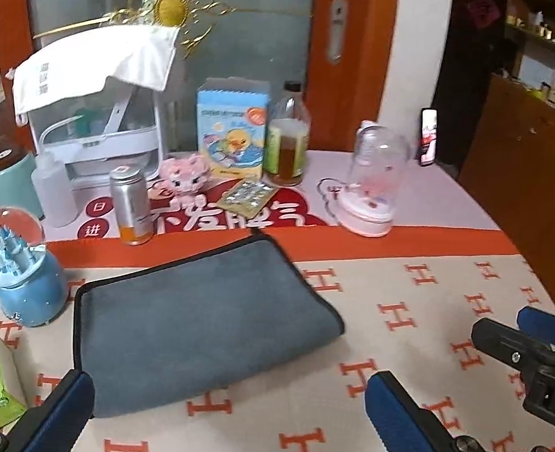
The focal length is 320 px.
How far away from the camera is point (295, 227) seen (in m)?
0.527

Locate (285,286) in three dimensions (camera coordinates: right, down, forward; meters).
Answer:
(0.011, 0.076, 0.402)

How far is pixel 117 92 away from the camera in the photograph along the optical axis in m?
0.474

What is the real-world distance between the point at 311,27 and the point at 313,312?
613mm

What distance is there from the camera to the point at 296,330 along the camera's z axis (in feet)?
1.130

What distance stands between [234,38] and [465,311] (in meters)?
0.678

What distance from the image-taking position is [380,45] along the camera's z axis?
0.655 metres

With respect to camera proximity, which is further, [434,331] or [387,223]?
[387,223]

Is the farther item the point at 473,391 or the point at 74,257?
the point at 74,257

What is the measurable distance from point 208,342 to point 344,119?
64.7 centimetres

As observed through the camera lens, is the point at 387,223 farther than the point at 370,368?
Yes

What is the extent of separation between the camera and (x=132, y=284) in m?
0.380

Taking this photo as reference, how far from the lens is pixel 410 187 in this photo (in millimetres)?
714

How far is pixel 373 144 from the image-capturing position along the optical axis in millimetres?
469

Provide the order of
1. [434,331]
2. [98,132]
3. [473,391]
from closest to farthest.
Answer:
1. [473,391]
2. [434,331]
3. [98,132]

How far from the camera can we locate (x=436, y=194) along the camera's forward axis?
0.714 metres

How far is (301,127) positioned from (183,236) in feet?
0.933

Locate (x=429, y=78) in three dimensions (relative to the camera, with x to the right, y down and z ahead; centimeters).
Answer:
(40.8, -40.0, 72.7)

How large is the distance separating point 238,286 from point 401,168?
0.323 m

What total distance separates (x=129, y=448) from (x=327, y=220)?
17.94 inches

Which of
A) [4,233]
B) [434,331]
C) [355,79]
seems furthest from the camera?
[355,79]

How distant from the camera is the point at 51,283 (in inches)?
12.33

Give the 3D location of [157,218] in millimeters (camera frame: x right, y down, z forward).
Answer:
(-196, -15, 508)
